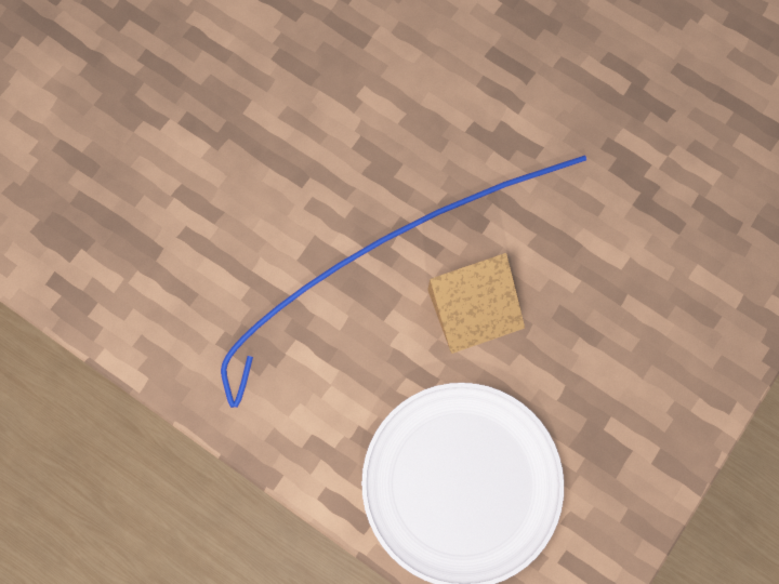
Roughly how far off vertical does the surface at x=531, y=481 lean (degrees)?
82 deg

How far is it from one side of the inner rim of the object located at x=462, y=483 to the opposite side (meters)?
0.144 m

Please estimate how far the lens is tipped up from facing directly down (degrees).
13 deg

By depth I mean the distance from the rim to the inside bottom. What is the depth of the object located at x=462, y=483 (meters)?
0.010 m

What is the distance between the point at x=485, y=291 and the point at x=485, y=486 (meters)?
0.147 m

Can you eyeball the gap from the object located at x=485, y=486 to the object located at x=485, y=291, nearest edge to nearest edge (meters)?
0.027 m

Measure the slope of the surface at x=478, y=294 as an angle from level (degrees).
35 deg

